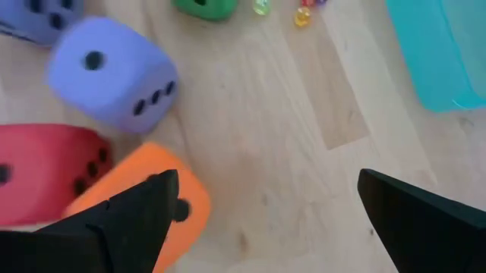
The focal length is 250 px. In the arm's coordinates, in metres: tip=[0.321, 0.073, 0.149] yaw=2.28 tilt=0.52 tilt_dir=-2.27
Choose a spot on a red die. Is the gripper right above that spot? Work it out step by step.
Red die: at (45, 167)
Where the gripper would land: (267, 177)
Gap right in the image ≈ -0.166 m
Gap up in the image ≈ 0.008 m
Image right, in the arm's axes = (cos(yaw), sin(yaw)) = (cos(2.28), sin(2.28)) = (-0.651, 0.759)
Image up, in the arm's axes = (-sin(yaw), cos(yaw)) = (-0.759, -0.651)
Move = gap right × image right + gap up × image up = -0.166 × (-0.651, 0.759) + 0.008 × (-0.759, -0.651) = (0.102, -0.131) m
New position = tip + move = (0.321, 0.073) + (0.102, -0.131) = (0.423, -0.058) m
Distance to move = √(0.102² + (-0.131)²) = 0.166 m
Lined up (within 0.02 m)? 0.166 ≥ 0.02, so no
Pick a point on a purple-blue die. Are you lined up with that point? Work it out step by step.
Purple-blue die: at (114, 72)
Where the gripper would land: (267, 177)
Gap right in the image ≈ -0.120 m
Gap up in the image ≈ 0.082 m
Image right, in the arm's axes = (cos(yaw), sin(yaw)) = (cos(2.28), sin(2.28)) = (-0.651, 0.759)
Image up, in the arm's axes = (-sin(yaw), cos(yaw)) = (-0.759, -0.651)
Move = gap right × image right + gap up × image up = -0.120 × (-0.651, 0.759) + 0.082 × (-0.759, -0.651) = (0.016, -0.144) m
New position = tip + move = (0.321, 0.073) + (0.016, -0.144) = (0.337, -0.071) m
Distance to move = √(0.016² + (-0.144)²) = 0.145 m
Lined up (within 0.02 m)? 0.145 ≥ 0.02, so no
